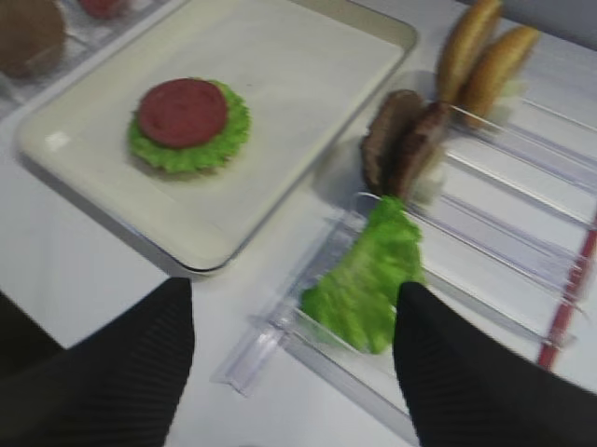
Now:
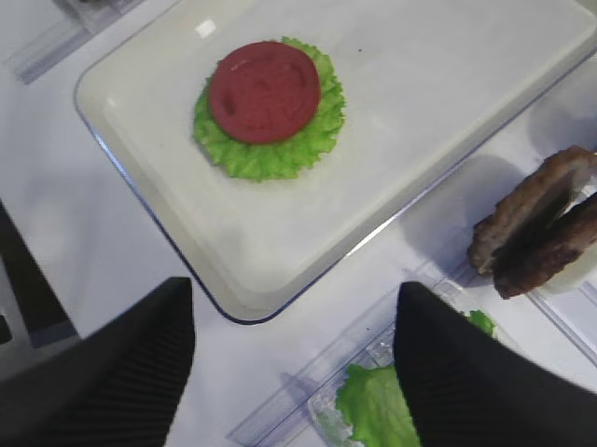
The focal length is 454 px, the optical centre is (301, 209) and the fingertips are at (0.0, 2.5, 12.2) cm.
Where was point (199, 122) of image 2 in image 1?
[133, 141]
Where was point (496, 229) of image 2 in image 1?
[373, 139]
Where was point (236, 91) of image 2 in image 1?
[160, 114]
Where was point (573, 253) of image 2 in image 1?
[421, 137]
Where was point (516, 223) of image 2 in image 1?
[384, 134]
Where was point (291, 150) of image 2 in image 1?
[214, 147]
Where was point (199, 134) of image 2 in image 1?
[135, 150]
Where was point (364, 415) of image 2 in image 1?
[322, 310]
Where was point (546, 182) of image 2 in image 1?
[392, 103]
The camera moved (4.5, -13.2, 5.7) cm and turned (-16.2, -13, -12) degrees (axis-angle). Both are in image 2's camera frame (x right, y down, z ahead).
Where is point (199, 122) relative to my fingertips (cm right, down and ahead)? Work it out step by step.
Same point in image 1: (133, 141)
Lens distortion: small
Corrected for the turn = (133, 141) rotated by (16.2, 13, 12) degrees = (264, -17)
Shift in y = -17 − 122 = -139 px
Pixels from centre = -17 − 209 = -226 px
Depth = (focal length × move down − pixels from centre × move ahead) ÷ shift = (454 × (-13.2) − (-226) × 5.7) ÷ (-139) = (-5992.8 − (-1288.2)) ÷ (-139) = -4704.6 ÷ (-139) = 33.8 cm
Right of the camera = (x − centre x) × depth ÷ focal length = (199 − 301) × 33.8 ÷ 454 = -7.6 cm
Down from the camera = (y − centre y) × depth ÷ focal length = (122 − 209) × 33.8 ÷ 454 = -6.5 cm
Offset = (right, down, depth) − fingertips = (-7.6, -6.5, 33.8) − (0.0, 2.5, 12.2) = (-7.6, -9.0, 21.6) cm
Would closing now pinch that exact spot? no
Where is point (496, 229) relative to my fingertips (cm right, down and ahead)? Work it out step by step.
Same point in image 1: (373, 139)
Lens distortion: small
Corrected for the turn = (373, 139) rotated by (16.2, 13, 12) degrees = (527, 19)
Shift in y = 19 − 229 = -210 px
Pixels from centre = 19 − 209 = -190 px
Depth = (focal length × move down − pixels from centre × move ahead) ÷ shift = (454 × (-13.2) − (-190) × 5.7) ÷ (-210) = (-5992.8 − (-1083)) ÷ (-210) = -4909.8 ÷ (-210) = 23.4 cm
Right of the camera = (x − centre x) × depth ÷ focal length = (496 − 301) × 23.4 ÷ 454 = 10.1 cm
Down from the camera = (y − centre y) × depth ÷ focal length = (229 − 209) × 23.4 ÷ 454 = 1.0 cm
Offset = (right, down, depth) − fingertips = (10.1, 1.0, 23.4) − (0.0, 2.5, 12.2) = (10.1, -1.5, 11.2) cm
Would closing now pinch that exact spot? no
